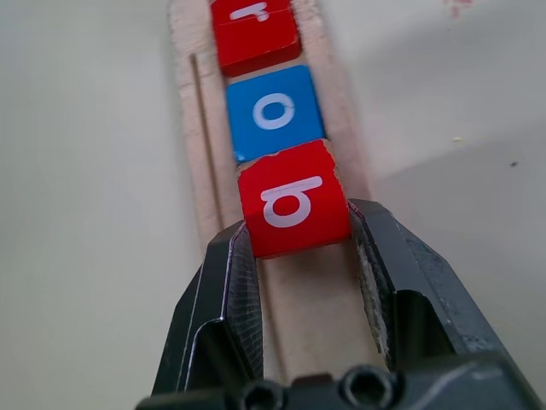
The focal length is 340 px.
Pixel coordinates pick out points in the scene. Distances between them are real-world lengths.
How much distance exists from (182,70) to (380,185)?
0.088 metres

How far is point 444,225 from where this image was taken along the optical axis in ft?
0.354

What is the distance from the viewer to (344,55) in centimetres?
12.7

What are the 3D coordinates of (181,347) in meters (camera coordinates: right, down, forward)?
(-0.016, 0.026, 0.061)

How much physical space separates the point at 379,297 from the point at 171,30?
0.132 metres

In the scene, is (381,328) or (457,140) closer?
(381,328)

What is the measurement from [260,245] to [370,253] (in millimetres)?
36

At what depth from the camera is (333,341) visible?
103mm

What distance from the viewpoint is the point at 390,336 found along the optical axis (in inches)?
2.59

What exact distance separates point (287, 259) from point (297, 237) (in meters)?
0.017

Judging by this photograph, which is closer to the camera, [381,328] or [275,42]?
[381,328]

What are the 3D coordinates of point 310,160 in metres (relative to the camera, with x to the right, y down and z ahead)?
(0.013, -0.013, 0.101)

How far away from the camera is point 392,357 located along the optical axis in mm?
68

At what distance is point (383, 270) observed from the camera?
0.066m

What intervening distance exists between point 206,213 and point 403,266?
0.239 ft

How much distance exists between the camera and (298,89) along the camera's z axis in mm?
118

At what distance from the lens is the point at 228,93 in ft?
0.404

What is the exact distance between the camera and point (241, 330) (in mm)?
70

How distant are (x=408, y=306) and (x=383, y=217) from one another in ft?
0.075

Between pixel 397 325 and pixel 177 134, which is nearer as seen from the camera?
pixel 397 325

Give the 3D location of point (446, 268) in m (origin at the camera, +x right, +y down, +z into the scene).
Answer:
(0.034, 0.012, 0.065)
